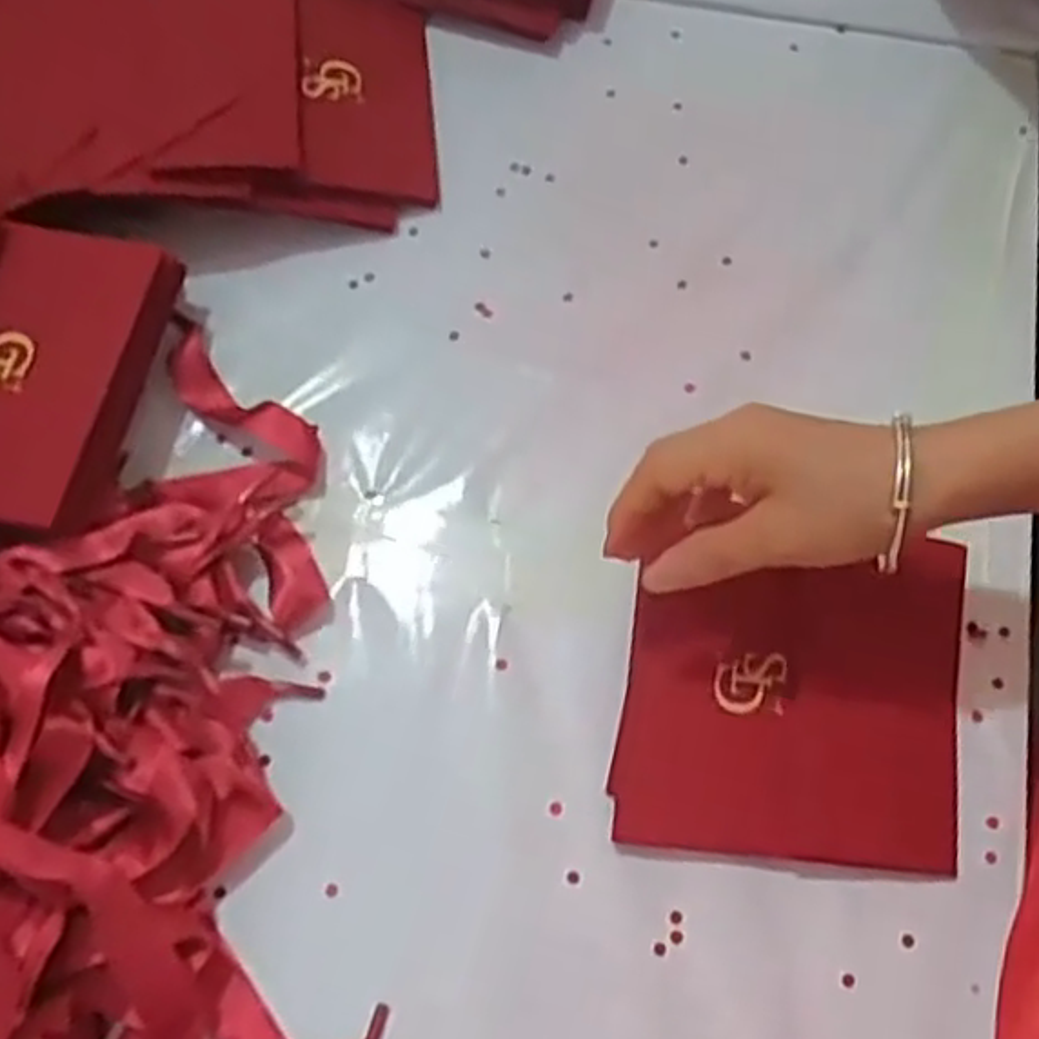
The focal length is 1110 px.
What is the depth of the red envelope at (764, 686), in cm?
46.9
